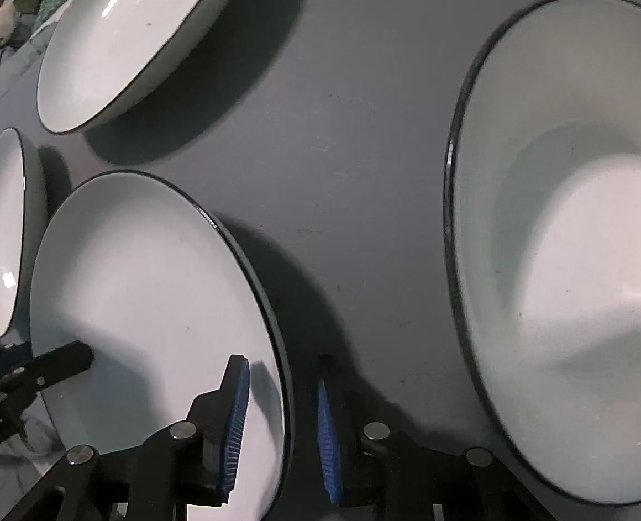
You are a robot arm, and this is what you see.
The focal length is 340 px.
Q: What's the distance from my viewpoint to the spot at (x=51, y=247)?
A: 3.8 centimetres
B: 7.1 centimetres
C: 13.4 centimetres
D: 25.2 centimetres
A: C
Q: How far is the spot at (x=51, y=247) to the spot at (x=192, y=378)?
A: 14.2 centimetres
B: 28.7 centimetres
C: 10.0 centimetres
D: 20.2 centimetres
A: C
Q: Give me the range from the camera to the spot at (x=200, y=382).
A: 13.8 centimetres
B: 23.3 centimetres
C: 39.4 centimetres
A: A
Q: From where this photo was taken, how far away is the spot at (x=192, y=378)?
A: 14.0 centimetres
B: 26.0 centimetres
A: A
